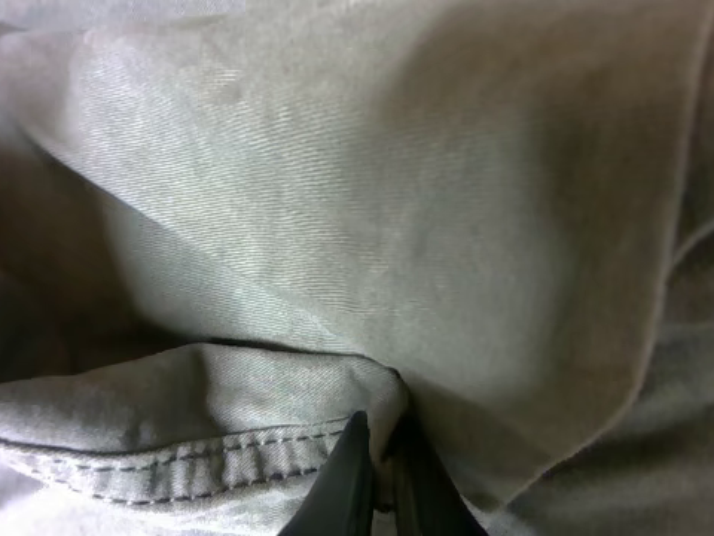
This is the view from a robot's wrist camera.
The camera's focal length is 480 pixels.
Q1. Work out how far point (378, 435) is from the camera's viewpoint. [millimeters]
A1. 89 mm

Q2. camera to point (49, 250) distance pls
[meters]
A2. 0.126 m

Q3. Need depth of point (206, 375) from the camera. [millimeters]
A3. 116 mm

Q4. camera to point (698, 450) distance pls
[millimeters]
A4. 79 mm

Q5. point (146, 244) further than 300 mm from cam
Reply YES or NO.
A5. NO

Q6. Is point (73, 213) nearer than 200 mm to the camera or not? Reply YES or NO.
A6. YES

